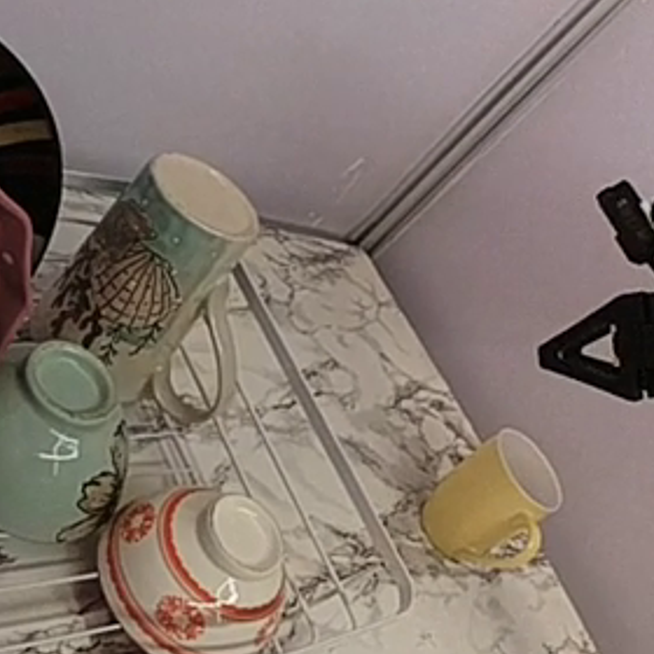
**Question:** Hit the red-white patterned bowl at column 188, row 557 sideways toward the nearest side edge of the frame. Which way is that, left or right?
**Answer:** left

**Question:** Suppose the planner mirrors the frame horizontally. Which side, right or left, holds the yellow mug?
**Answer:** left

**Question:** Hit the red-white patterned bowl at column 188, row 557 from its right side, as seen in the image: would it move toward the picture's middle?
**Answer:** no

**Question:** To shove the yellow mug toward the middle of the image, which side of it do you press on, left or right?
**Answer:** right

